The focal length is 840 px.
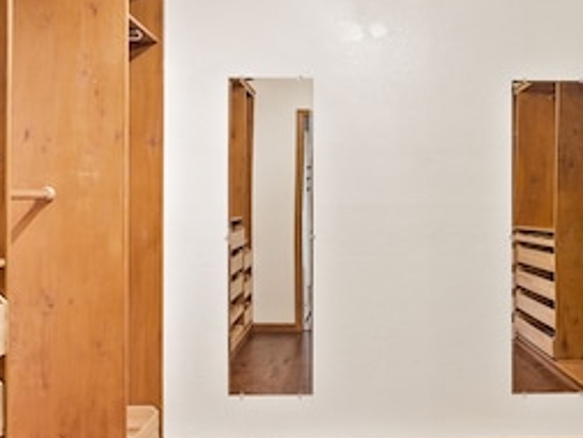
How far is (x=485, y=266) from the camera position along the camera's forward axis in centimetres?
360

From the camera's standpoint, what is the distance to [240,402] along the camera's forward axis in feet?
12.0

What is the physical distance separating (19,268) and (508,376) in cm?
204

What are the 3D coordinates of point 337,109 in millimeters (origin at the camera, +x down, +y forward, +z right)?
(-477, 3614, 204)

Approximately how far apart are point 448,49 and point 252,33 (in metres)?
0.85

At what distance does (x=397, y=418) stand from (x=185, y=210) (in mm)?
1279

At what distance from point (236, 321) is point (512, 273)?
1.22m

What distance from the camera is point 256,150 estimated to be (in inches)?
142

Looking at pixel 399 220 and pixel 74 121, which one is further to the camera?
pixel 399 220

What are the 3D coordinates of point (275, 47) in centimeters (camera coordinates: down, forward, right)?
(-75, 361, -7)

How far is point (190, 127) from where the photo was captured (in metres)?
3.64

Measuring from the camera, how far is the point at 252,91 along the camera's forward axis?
3.62 m

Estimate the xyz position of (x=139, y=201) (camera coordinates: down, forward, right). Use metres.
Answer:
(-0.07, 3.53, -0.63)

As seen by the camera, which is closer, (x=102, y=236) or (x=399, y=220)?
(x=102, y=236)

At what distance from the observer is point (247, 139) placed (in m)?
3.61

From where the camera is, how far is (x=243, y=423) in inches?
144

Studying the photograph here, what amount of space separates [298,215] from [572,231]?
47.2 inches

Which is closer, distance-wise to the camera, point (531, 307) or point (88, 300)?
point (88, 300)

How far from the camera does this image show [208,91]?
3627 millimetres

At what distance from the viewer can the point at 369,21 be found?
3.59m

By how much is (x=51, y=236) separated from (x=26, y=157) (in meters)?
0.29
